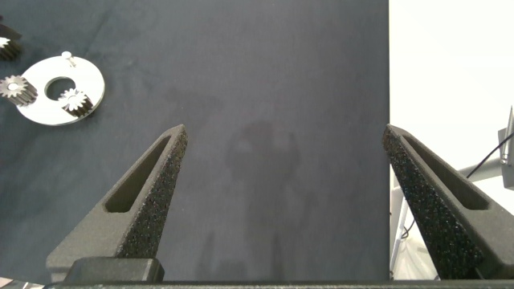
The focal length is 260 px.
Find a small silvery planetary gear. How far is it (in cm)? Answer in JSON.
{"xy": [18, 91], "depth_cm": 41.8}
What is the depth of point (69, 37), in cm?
50.8
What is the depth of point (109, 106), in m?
0.468
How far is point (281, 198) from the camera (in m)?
0.449
